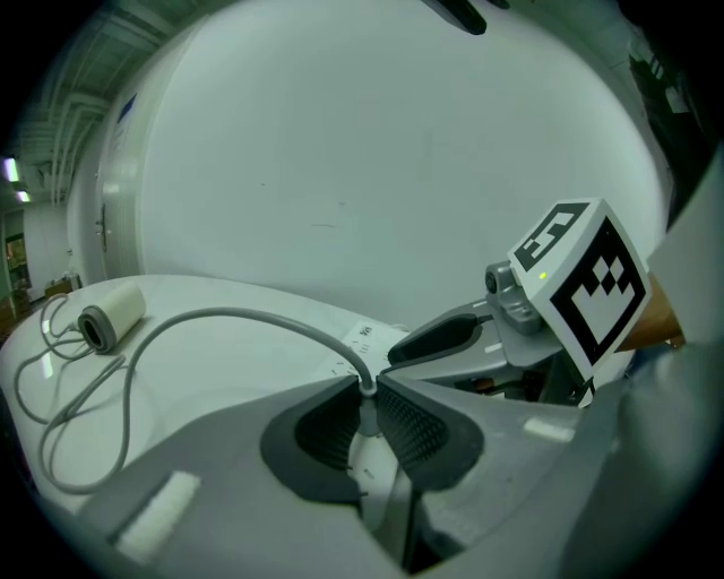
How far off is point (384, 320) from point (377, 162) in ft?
1.170

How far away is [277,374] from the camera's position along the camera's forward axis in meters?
0.167

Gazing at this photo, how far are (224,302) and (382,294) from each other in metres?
0.342

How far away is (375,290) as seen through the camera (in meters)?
0.391

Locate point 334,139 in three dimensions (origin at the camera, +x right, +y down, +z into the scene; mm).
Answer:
(-67, -322, 290)

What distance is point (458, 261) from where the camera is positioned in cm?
36.2

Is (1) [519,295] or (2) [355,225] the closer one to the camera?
(1) [519,295]

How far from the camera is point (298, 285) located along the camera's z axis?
395 millimetres

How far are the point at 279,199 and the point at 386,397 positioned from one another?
0.416 m

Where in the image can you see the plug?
[365, 425]

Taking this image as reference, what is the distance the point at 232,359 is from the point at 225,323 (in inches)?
3.59

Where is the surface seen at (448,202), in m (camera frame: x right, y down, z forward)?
(0.178, -0.190, 0.323)

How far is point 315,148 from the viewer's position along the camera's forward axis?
297 millimetres

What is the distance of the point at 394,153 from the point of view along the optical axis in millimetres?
296

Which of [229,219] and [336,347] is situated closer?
[336,347]

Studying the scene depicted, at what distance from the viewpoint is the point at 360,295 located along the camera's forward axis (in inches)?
15.61

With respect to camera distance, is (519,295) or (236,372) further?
(236,372)

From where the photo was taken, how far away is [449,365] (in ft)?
0.316
